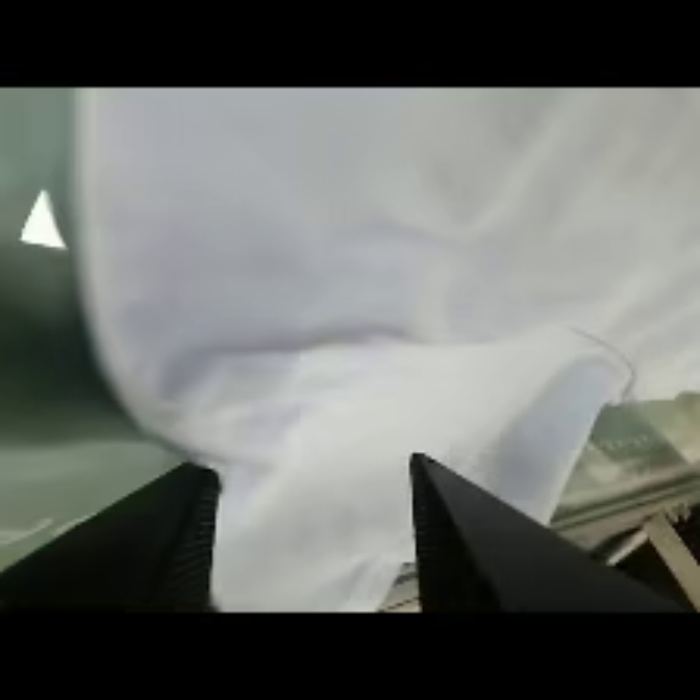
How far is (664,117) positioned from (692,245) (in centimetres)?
7.2

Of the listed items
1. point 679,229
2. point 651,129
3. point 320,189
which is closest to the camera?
point 320,189

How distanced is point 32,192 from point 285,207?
0.141ft

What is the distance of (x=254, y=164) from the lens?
12.2 cm

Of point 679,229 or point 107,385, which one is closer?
point 107,385

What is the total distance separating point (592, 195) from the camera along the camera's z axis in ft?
0.586

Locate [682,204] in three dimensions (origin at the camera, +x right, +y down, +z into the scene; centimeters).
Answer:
(9.7, -4.3, 20.5)

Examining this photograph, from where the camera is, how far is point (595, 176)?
0.568 ft

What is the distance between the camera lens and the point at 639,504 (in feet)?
1.679

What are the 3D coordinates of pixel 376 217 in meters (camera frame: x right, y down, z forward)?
(0.010, -0.028, 0.147)

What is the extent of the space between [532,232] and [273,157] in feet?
0.263

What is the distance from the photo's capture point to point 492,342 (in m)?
0.213

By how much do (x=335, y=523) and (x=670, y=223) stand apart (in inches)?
5.62

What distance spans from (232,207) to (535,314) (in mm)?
114

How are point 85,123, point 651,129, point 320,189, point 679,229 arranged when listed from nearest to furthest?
point 85,123
point 320,189
point 651,129
point 679,229

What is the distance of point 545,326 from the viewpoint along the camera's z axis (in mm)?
223

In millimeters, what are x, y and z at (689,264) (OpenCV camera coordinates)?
(116, -31, 239)

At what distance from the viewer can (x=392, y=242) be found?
0.155m

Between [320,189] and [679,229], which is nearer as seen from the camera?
[320,189]

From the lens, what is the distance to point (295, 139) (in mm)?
122

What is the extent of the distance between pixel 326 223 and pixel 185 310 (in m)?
0.031

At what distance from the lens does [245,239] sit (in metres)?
0.134
